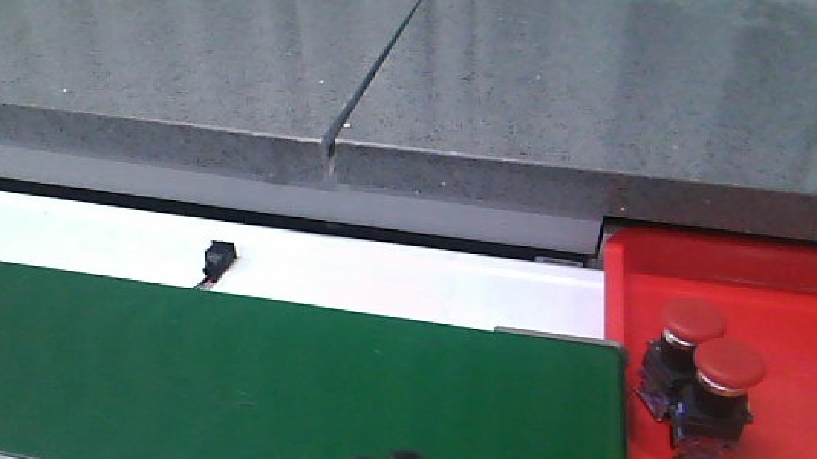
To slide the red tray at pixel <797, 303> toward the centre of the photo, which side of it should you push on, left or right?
right
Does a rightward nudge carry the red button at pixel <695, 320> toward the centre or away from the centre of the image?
away from the centre
